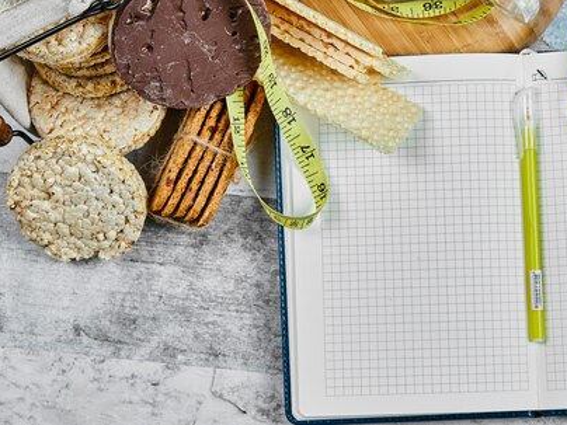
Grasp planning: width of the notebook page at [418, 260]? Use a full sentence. To fit around the notebook page at [418, 260], the fingers should spread 142 mm.
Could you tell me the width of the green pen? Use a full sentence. For the green pen, the width is 10 mm.
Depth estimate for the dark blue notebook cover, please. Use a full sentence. Looking through the camera, the dark blue notebook cover is about 903 mm away.
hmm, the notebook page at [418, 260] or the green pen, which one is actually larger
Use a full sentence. By real-world size, the winner out of the notebook page at [418, 260] and the green pen is the notebook page.
